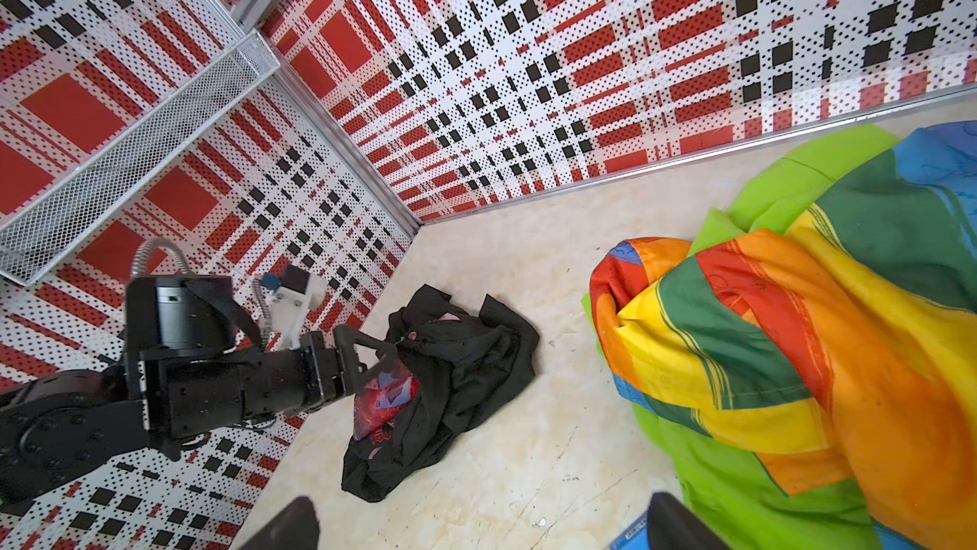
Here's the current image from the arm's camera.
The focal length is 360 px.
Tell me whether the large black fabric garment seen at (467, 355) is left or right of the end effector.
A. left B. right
A. left
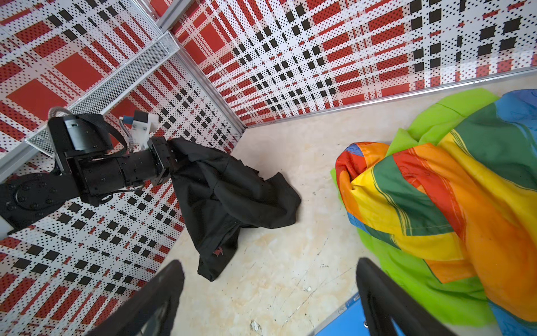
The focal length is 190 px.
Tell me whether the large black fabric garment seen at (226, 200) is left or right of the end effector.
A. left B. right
A. left
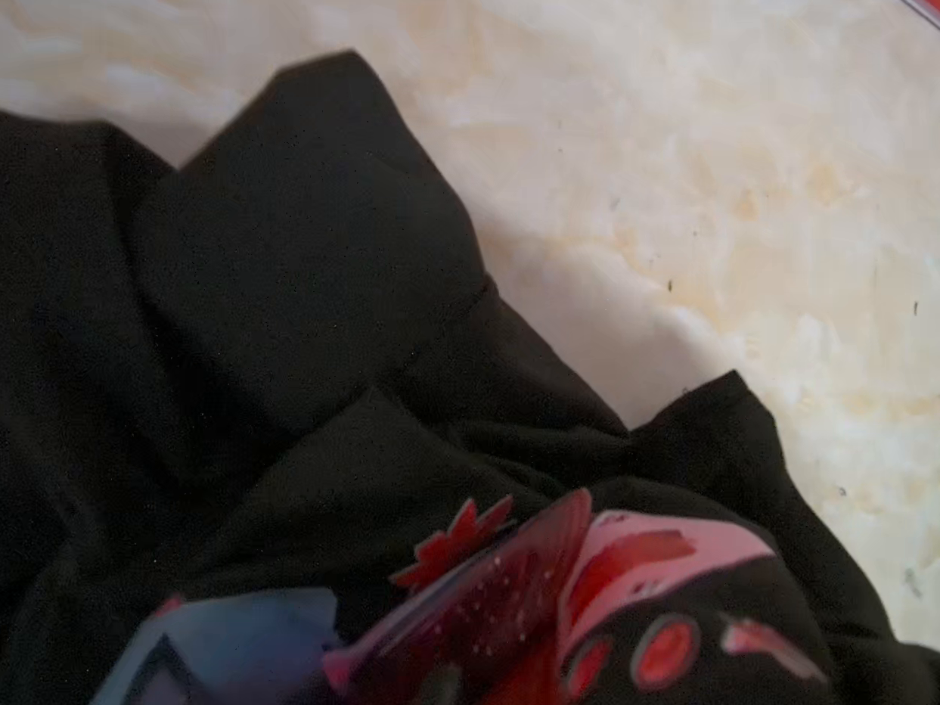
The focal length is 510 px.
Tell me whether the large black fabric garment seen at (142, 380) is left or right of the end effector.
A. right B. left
B. left
